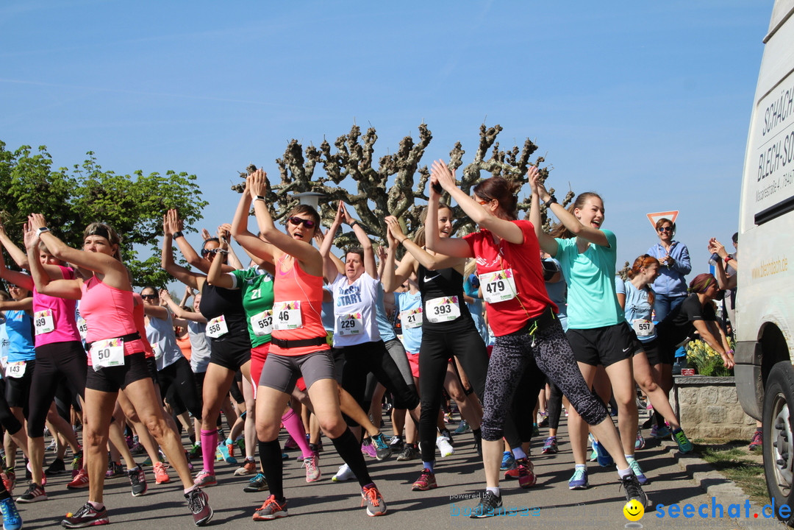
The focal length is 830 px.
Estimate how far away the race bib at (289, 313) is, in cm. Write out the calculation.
Edge pixels: (272, 315), (301, 315)
True size ~ 20.1 cm
Size in pixels = 301 - 272 = 29 px
Depth = focal length * true size / size in pixels = 830 * 20.1 / 29 = 575.3 cm
